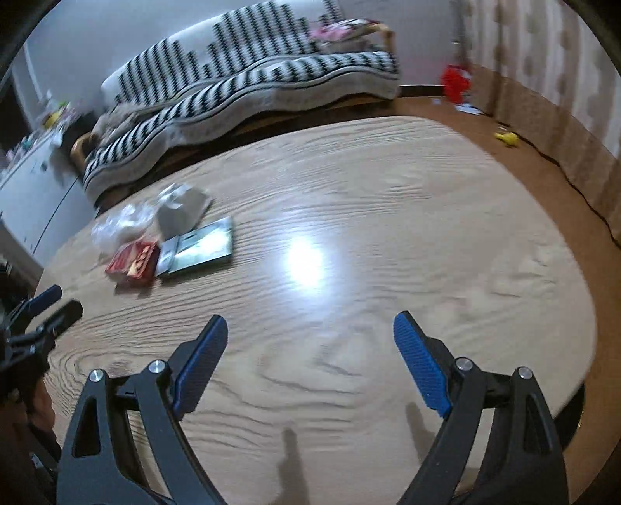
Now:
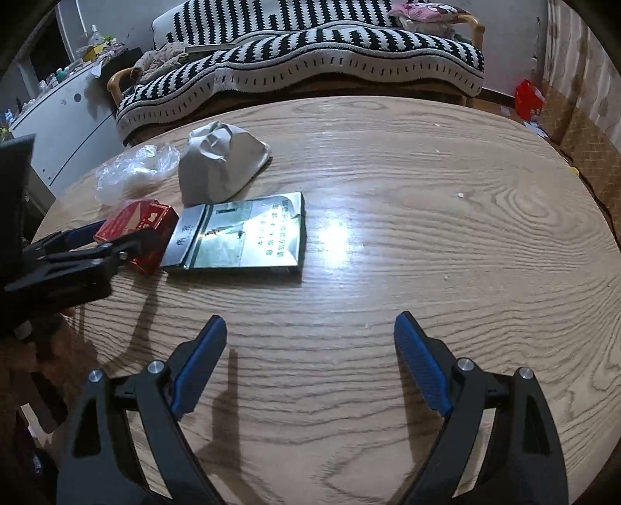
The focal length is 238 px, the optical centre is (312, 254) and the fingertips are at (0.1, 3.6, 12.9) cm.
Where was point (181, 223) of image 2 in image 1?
[164, 250]
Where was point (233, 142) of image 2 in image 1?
[187, 194]
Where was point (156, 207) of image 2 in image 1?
[147, 244]
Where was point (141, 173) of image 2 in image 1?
[128, 225]
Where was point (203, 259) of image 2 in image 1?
[180, 265]
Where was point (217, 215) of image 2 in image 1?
[185, 240]
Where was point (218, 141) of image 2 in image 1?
[178, 196]
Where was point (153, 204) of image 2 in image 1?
[144, 243]
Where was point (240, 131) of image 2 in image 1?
[190, 187]
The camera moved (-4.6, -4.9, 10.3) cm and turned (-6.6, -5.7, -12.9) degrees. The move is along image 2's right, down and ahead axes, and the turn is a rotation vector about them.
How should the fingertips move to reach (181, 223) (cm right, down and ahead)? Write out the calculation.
Same point in image 1: (164, 250)
Lens distortion: too large to triangulate
Depth ≈ 16.4 cm
Right of the camera ≈ -10.1 cm
Down from the camera ≈ -2.4 cm
Offset = (right, down, depth) − fingertips = (-10.1, -2.4, 16.4) − (0.1, 3.6, 12.9) = (-10.2, -6.0, 3.5) cm
Between the fingers? no
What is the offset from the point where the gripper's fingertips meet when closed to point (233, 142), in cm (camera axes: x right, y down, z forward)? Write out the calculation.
Same point in image 1: (187, 194)
Lens distortion: too large to triangulate
Depth ≈ 16.6 cm
Right of the camera ≈ -6.2 cm
Down from the camera ≈ -8.8 cm
Offset = (right, down, depth) − fingertips = (-6.2, -8.8, 16.6) − (0.1, 3.6, 12.9) = (-6.3, -12.4, 3.7) cm
Between the fingers? no
